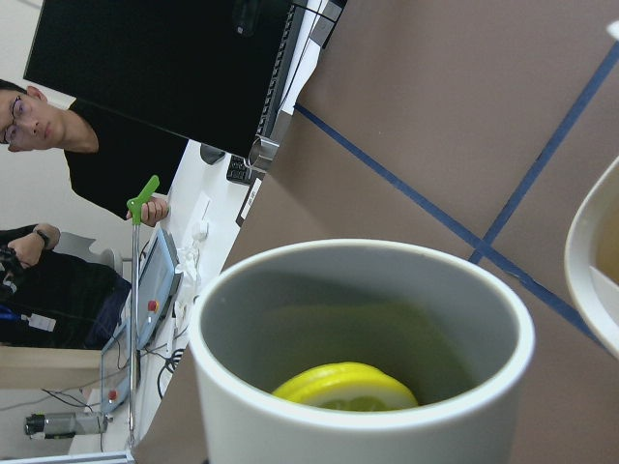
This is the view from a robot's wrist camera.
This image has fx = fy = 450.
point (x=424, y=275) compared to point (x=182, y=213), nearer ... Point (x=424, y=275)
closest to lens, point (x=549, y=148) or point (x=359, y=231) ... Point (x=549, y=148)
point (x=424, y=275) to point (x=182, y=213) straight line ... 121 cm
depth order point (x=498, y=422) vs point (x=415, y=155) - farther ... Point (x=415, y=155)
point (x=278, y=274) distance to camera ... 15 cm
